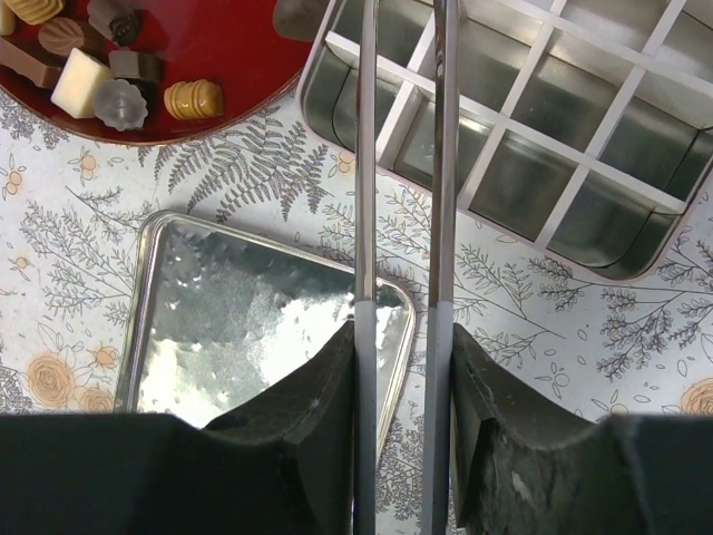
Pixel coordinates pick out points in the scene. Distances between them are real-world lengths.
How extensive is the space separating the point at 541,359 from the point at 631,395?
5.3cm

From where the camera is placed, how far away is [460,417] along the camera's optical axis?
3.59 inches

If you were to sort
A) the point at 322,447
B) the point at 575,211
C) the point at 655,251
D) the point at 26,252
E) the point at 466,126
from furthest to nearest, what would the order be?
the point at 26,252 > the point at 575,211 > the point at 466,126 > the point at 655,251 > the point at 322,447

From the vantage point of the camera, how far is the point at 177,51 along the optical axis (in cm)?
30.1

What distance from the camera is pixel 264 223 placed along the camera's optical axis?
12.04 inches

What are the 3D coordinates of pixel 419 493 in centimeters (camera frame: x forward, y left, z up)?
(30.3, -4.1, -14.4)

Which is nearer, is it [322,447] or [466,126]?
[322,447]

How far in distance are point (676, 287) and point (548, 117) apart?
11.4 centimetres

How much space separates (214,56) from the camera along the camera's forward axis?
29.5cm

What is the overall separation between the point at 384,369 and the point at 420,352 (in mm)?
24

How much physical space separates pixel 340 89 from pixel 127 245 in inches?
7.01

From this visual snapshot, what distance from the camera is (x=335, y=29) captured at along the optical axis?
0.741 ft

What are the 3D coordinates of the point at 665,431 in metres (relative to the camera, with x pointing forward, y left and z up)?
(0.031, -0.022, -0.011)

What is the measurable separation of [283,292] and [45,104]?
18.4 cm

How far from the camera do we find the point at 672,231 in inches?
7.64

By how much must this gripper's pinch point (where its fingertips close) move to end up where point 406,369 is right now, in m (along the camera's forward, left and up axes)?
(0.140, -0.015, -0.041)

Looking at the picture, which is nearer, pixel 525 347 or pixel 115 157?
pixel 525 347

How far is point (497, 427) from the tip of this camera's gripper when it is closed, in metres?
0.081

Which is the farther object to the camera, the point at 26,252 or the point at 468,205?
the point at 26,252

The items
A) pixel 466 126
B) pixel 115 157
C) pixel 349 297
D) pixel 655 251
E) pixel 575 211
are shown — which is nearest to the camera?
pixel 655 251

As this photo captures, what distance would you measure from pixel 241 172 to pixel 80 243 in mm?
131

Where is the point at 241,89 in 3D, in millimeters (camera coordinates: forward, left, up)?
(292, 67, 105)

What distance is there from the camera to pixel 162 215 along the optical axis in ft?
1.051

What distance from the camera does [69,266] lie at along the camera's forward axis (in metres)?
0.353

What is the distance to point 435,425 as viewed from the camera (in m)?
0.108

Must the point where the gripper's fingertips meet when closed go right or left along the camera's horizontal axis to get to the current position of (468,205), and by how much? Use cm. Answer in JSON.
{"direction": "right", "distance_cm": 3.7}

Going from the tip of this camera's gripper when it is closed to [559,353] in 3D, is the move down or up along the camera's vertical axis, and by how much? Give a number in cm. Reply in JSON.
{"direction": "down", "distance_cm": 3.0}
